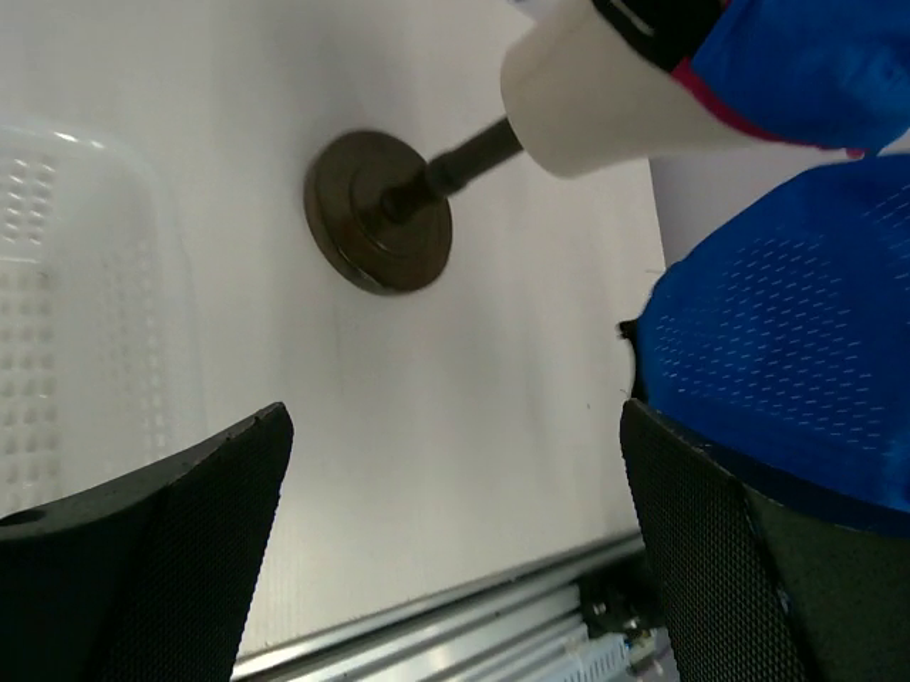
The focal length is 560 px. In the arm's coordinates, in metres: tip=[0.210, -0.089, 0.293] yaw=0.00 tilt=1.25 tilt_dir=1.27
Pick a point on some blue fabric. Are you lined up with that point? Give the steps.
Blue fabric: pixel (814, 71)
Spot straight below the gripper: (159, 458)
Error right in the image ≈ 0.118 m
Error up in the image ≈ 0.131 m
Image right, in the arm's axes = (cos(yaw), sin(yaw)) = (cos(0.00), sin(0.00)) = (1.000, 0.000)
Image up, in the arm's axes = (-sin(yaw), cos(yaw)) = (0.000, 1.000)
Move = error right * image right + error up * image up = 0.118 * (1.000, 0.000) + 0.131 * (0.000, 1.000) = (0.118, 0.131) m
Goal = tip + move = (0.210, -0.089) + (0.118, 0.131) = (0.328, 0.042) m
Length of the move = sqrt(0.118^2 + 0.131^2) = 0.176 m
Lined up (within 0.02 m)? 0.176 >= 0.02, so no
